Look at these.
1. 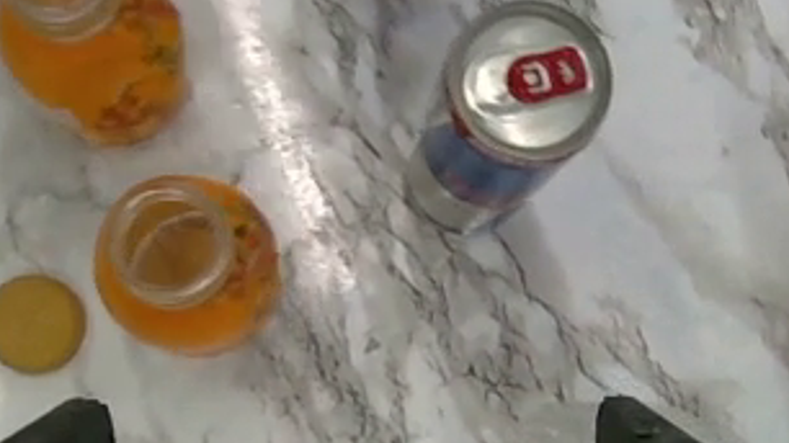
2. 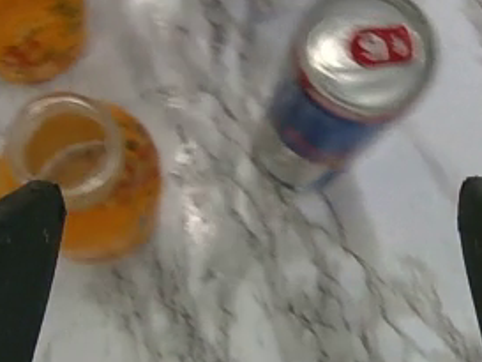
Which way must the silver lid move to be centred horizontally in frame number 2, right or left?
Left.

